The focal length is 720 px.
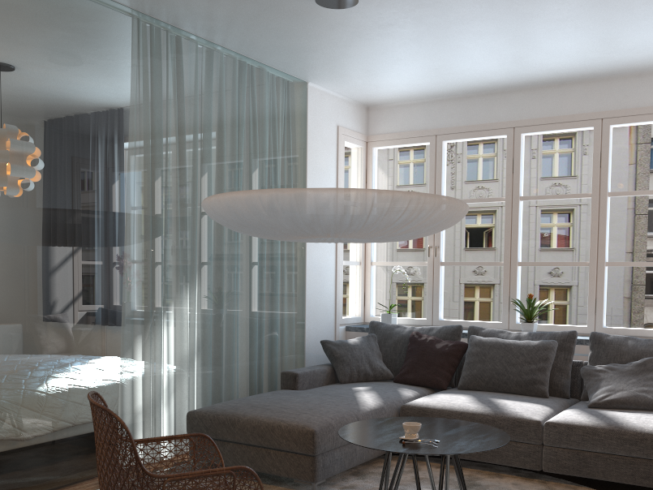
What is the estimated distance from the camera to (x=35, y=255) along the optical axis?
3.78m

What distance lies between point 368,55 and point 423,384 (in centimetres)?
238

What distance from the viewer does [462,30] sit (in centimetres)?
462

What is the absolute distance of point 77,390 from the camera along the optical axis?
3952 millimetres

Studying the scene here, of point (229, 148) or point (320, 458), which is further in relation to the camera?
point (229, 148)

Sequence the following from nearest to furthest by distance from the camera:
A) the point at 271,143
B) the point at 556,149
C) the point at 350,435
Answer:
the point at 350,435 < the point at 271,143 < the point at 556,149

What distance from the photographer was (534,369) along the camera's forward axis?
4.86 metres

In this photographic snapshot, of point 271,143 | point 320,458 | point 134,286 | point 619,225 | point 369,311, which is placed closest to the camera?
point 320,458

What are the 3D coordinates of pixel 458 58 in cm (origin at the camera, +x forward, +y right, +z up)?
(520, 93, 130)

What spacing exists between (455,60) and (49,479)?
150 inches

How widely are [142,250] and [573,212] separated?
59115 mm

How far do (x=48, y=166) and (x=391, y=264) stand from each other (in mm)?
3368

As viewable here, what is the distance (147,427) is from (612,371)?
3.01 m

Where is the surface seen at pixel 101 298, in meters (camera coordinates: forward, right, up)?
(4.12, -1.28, -0.31)

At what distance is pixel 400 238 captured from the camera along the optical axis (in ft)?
12.7

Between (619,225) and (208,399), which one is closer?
(208,399)

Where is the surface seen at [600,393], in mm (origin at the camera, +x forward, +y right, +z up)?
(4437, 1743, -942)

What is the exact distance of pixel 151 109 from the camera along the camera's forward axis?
4487 mm

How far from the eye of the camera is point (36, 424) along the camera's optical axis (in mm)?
3730

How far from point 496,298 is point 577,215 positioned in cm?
983

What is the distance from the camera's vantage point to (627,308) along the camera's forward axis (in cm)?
5569

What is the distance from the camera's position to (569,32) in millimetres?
4621

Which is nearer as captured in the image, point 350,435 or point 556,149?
point 350,435
